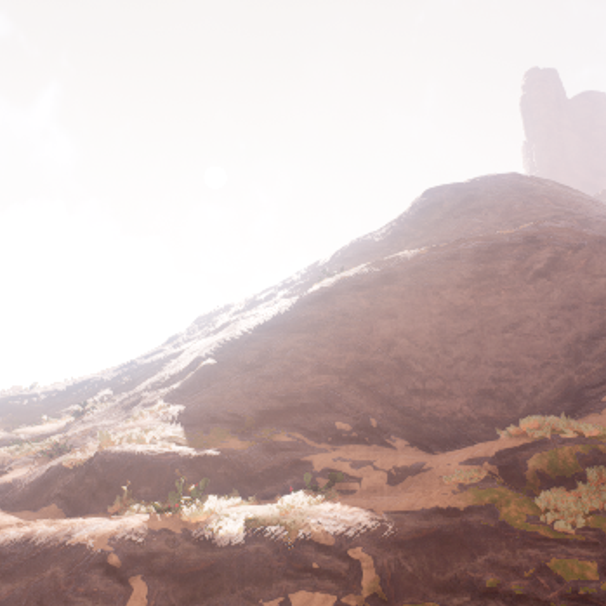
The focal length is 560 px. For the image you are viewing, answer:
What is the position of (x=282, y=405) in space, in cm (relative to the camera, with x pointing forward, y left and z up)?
(1434, 51, -258)

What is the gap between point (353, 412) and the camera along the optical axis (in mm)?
13749

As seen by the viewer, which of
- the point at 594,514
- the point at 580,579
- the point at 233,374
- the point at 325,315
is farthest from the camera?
the point at 325,315

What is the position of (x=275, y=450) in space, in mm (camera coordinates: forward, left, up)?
(12032, 576, -3115)

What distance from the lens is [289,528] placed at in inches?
321

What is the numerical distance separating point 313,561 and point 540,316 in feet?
37.0

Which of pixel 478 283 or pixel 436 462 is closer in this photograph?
pixel 436 462

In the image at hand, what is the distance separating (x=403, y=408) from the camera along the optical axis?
14.2 metres

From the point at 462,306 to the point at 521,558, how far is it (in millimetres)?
10933

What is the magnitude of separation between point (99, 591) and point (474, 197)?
3306cm

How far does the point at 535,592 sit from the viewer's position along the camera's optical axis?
6181 millimetres

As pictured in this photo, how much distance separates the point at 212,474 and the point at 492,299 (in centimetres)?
998

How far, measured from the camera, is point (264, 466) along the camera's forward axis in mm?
11568

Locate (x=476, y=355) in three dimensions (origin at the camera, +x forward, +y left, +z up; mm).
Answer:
(15655, -4889, -1435)

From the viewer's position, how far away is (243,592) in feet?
23.5

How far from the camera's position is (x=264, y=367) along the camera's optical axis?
16383mm

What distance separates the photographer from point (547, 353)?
1504 cm

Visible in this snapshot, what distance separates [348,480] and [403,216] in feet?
93.3

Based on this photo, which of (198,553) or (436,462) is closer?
(198,553)

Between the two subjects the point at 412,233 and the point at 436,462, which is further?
the point at 412,233

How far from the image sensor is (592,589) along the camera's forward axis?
6065 mm

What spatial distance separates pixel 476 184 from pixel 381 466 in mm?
30580

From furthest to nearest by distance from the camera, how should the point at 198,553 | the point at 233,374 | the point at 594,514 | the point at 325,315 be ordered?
the point at 325,315
the point at 233,374
the point at 198,553
the point at 594,514
